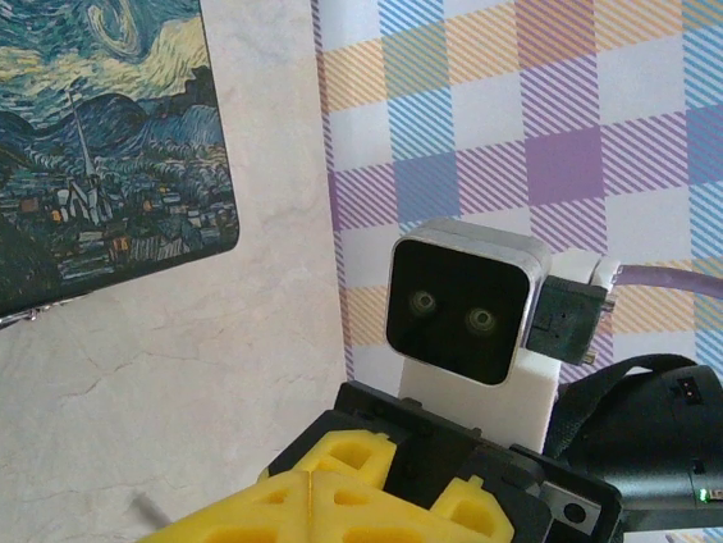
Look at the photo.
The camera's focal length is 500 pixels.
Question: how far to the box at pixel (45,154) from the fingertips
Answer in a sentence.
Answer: The separation between the fingertips and the box at pixel (45,154) measures 143 millimetres.

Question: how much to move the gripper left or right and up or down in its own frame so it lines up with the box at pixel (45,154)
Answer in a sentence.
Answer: The alignment correction needed for the box at pixel (45,154) in the gripper frame is 87 millimetres left and 46 millimetres up.

